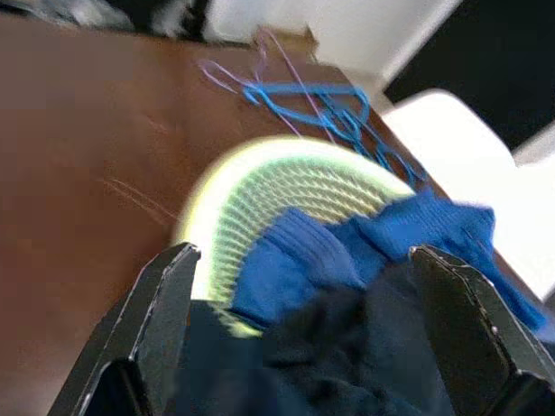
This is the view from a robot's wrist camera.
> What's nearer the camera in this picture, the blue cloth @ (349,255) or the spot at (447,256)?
the spot at (447,256)
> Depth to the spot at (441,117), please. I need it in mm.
763 millimetres
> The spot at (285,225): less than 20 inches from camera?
yes
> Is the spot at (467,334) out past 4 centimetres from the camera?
yes
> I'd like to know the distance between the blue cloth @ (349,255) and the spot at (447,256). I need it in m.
0.185 metres
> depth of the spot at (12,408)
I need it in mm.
179 millimetres
